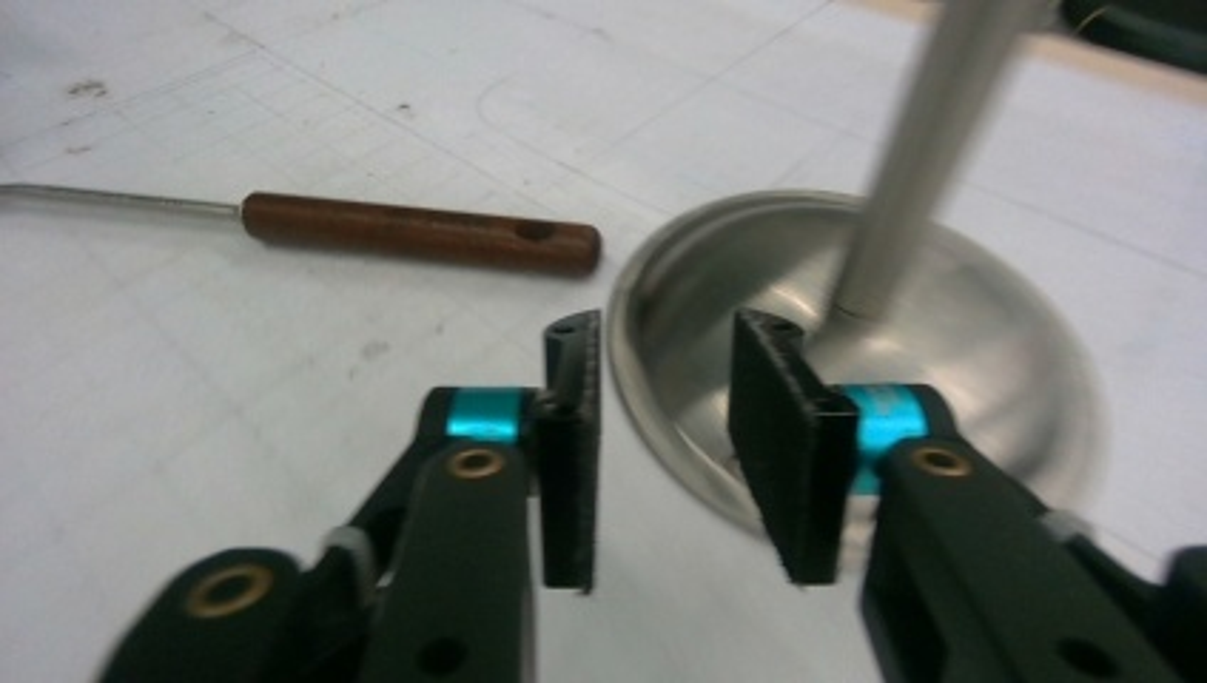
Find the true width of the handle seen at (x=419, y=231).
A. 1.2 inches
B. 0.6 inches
B. 0.6 inches
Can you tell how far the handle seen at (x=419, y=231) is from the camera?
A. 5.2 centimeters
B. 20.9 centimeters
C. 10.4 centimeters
B. 20.9 centimeters
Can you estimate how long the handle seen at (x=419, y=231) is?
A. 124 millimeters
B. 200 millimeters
A. 124 millimeters
